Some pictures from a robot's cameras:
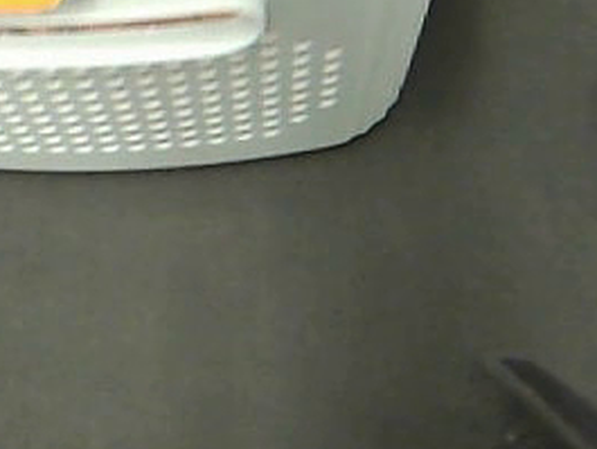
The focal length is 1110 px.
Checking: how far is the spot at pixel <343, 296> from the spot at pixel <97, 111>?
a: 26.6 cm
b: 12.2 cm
b

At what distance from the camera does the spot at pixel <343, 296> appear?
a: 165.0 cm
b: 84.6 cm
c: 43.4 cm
c

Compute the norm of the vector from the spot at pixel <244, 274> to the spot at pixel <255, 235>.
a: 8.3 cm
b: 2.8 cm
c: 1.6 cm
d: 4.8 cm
c

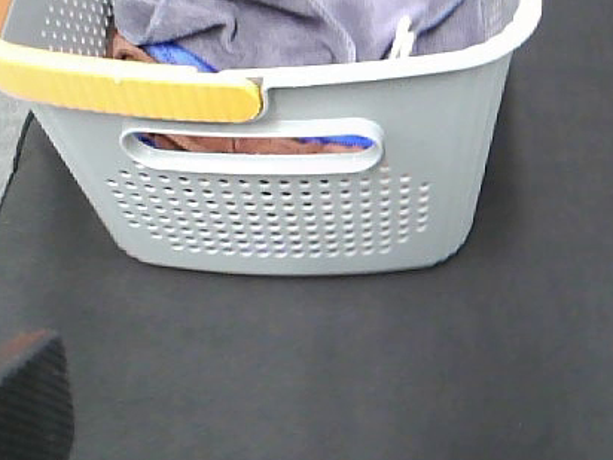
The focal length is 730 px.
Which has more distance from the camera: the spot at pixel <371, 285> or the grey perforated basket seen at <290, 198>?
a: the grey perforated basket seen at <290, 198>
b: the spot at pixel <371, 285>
b

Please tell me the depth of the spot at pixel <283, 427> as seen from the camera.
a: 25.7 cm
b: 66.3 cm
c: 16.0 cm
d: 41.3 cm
d

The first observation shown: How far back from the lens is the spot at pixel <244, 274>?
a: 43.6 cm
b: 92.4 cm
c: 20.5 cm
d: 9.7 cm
a

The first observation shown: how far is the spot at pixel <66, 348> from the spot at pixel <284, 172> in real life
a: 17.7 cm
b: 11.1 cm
b

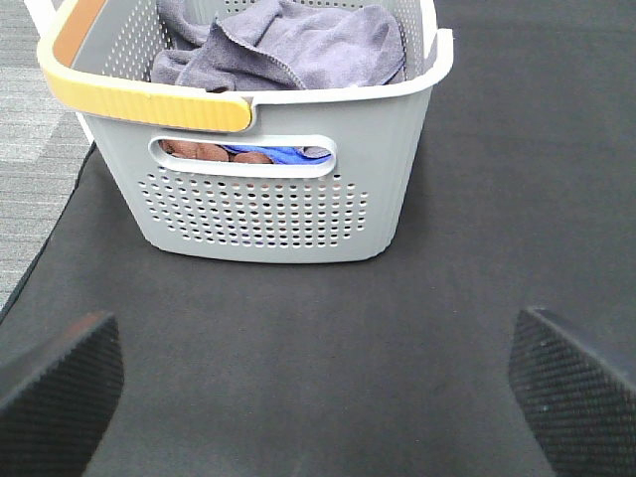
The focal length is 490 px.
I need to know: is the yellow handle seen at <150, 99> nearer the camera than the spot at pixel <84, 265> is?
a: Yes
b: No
a

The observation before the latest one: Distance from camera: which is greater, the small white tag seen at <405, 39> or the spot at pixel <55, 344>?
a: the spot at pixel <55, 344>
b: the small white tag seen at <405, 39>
b

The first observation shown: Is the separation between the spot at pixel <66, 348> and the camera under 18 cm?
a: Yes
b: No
b

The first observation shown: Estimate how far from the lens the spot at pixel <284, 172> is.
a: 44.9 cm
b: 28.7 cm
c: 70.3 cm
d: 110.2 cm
a

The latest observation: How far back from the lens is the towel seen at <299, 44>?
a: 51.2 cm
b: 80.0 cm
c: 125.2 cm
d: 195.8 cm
a

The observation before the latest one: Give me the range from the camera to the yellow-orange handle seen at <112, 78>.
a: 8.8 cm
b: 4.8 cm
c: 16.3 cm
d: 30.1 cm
d

